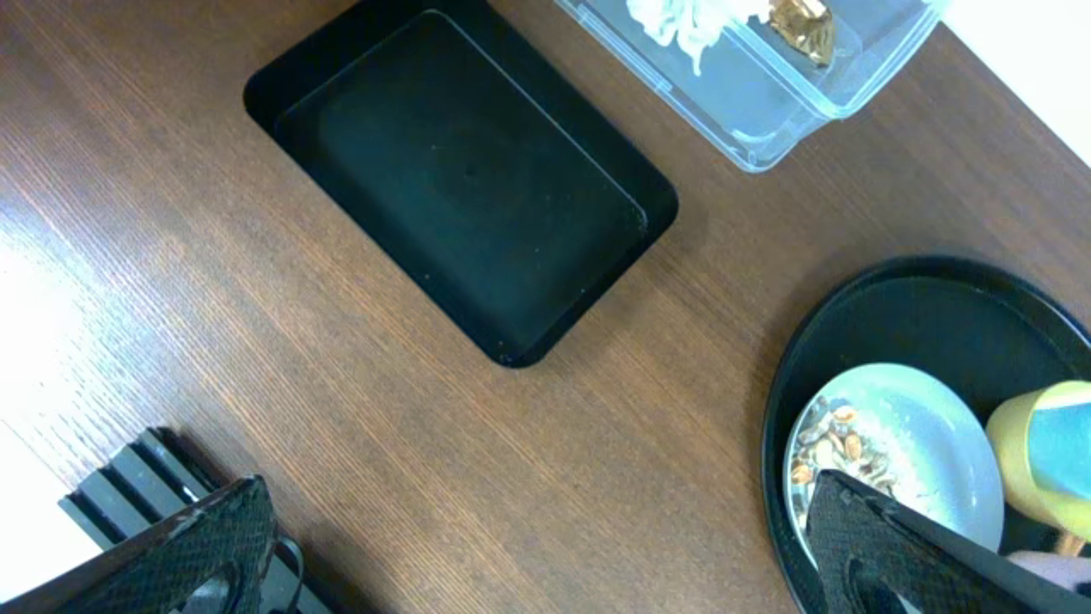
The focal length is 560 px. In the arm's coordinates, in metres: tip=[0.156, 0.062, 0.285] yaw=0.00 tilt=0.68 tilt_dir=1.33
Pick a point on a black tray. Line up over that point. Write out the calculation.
Black tray: pixel (508, 198)
Where the gripper would land: (462, 443)
Error right in the picture ≈ 0.028 m
Error up in the picture ≈ 0.180 m
Picture right, in the arm's axes = (cos(yaw), sin(yaw)) = (cos(0.00), sin(0.00)) = (1.000, 0.000)
Picture up, in the arm's axes = (-sin(yaw), cos(yaw)) = (0.000, 1.000)
Move = error right · picture right + error up · picture up = 0.028 · (1.000, 0.000) + 0.180 · (0.000, 1.000) = (0.028, 0.180) m
Goal = tip + move = (0.156, 0.062) + (0.028, 0.180) = (0.184, 0.242) m
Length of the move = √(0.028² + 0.180²) = 0.182 m
Already lined up (within 0.02 m)? 0.182 ≥ 0.02, so no
